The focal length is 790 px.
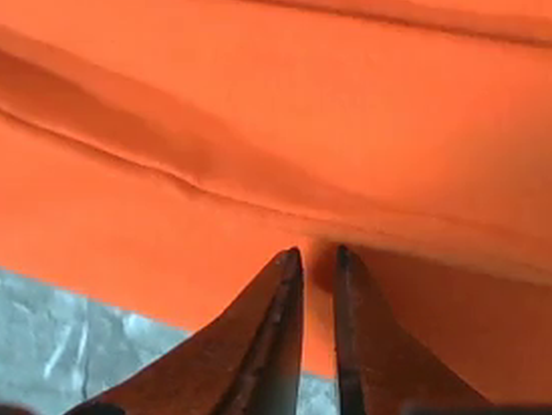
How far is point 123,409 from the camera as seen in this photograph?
8.0 centimetres

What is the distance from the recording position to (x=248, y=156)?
15.3 cm

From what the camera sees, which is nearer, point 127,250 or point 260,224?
point 260,224

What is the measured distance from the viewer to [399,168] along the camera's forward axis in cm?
13.8

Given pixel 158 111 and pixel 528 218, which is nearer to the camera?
pixel 528 218

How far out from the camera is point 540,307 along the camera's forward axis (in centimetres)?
13.4

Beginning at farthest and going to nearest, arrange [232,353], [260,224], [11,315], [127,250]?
[11,315]
[127,250]
[260,224]
[232,353]

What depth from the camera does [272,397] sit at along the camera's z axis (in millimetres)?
119

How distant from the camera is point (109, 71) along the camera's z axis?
0.535 feet

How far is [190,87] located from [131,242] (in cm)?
4.2

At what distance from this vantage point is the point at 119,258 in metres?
0.184

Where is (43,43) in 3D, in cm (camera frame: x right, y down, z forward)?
(-4.8, -3.5, 16.9)

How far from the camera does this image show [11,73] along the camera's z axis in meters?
0.176

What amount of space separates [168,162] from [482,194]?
64 mm

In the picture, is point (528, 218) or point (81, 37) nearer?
point (528, 218)

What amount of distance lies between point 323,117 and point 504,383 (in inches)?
2.33

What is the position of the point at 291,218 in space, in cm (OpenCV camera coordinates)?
(0.3, 0.2, 15.2)

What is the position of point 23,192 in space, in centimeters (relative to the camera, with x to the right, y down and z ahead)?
(-5.9, -0.4, 19.1)

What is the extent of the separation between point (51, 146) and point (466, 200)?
0.299 ft

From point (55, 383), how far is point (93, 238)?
0.060 meters

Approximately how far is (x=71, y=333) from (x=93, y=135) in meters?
0.066

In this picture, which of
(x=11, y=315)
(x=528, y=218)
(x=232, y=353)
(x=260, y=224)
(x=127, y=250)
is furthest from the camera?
(x=11, y=315)

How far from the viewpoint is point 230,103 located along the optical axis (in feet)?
0.497
